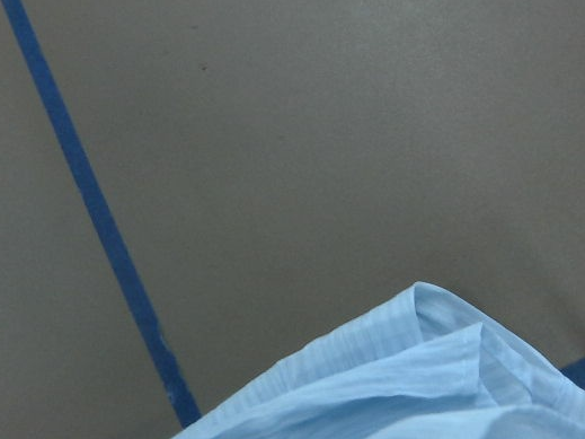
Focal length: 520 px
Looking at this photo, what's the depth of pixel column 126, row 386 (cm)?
Approximately 22 cm
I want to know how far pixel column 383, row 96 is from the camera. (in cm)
Approximately 22 cm
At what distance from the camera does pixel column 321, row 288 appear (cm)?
Approximately 21 cm
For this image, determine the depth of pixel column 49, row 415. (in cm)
Approximately 23 cm
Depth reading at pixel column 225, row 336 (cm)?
Approximately 22 cm
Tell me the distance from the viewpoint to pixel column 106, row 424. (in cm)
Approximately 22 cm
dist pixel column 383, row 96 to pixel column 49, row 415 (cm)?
Approximately 20 cm
